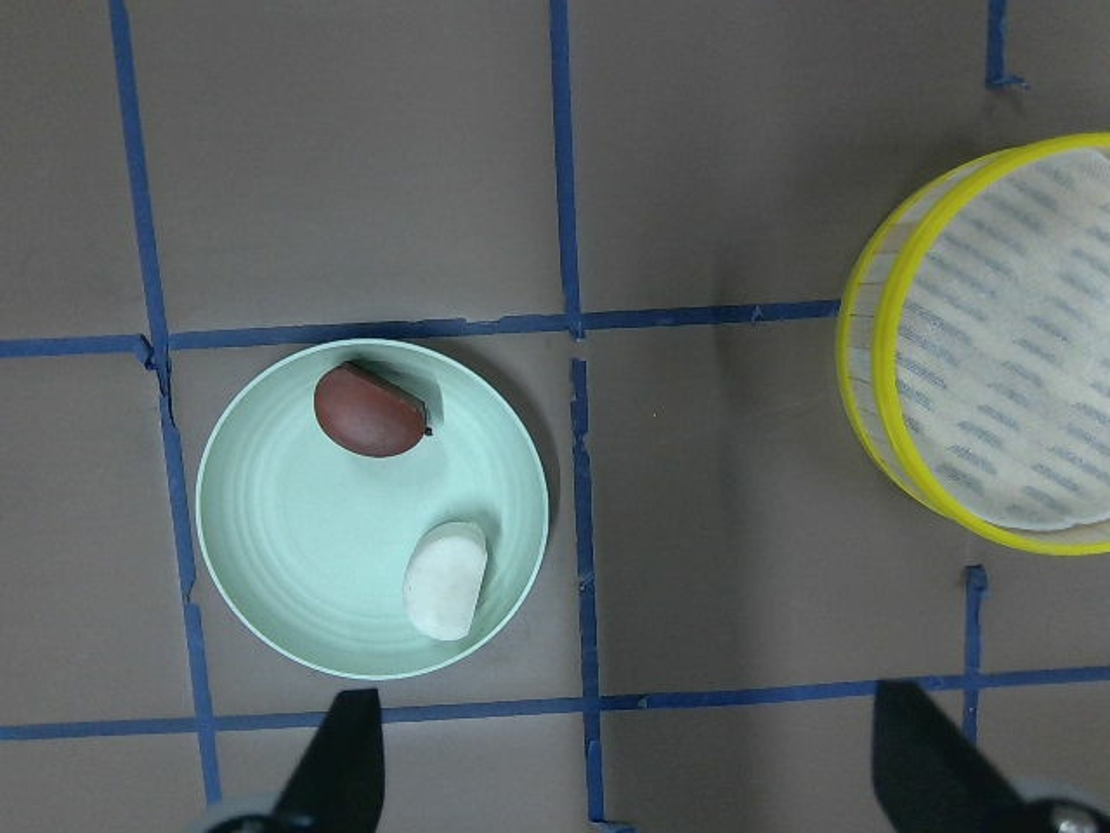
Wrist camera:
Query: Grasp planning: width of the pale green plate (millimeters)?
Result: I'd say 200 millimeters.
